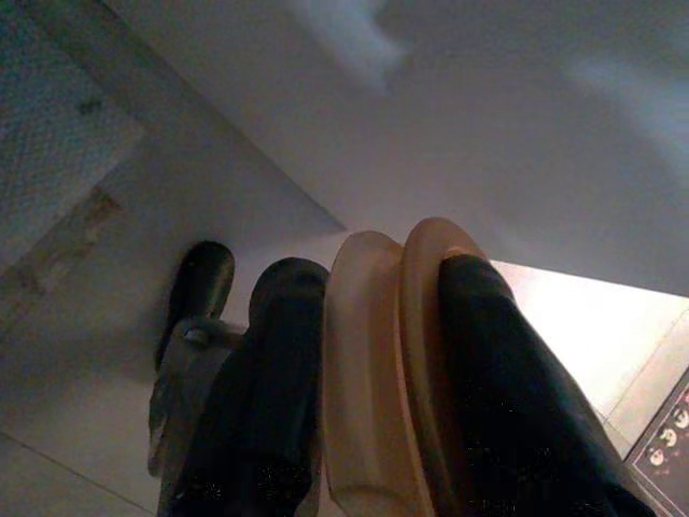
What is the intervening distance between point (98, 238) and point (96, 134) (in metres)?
0.129

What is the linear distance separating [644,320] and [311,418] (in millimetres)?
1016

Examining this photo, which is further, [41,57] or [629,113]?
[41,57]

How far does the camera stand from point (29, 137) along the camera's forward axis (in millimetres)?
503

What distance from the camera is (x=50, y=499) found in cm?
57.7

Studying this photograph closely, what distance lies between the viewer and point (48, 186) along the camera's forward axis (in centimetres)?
52.1

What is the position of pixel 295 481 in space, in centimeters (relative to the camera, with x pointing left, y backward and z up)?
(0.7, -5.7, -2.9)

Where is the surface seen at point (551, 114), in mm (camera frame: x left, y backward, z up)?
(-76, -162, 53)

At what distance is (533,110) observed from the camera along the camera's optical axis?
0.166 meters

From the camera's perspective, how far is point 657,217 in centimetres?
17.3

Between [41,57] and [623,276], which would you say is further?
[41,57]

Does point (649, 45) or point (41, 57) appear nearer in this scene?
point (649, 45)

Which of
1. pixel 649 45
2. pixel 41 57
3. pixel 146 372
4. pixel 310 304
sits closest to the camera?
pixel 310 304

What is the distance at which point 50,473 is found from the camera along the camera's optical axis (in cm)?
57.4

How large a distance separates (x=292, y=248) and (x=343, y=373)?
564mm

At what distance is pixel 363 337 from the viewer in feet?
0.242

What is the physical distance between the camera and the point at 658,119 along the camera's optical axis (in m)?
0.132

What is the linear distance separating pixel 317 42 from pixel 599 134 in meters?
0.148

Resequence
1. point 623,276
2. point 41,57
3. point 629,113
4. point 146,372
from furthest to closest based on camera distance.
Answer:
point 146,372, point 41,57, point 623,276, point 629,113

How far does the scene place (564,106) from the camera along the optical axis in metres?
0.154

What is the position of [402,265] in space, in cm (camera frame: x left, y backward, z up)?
(-1.1, -8.8, -0.1)

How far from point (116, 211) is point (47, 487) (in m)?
0.374
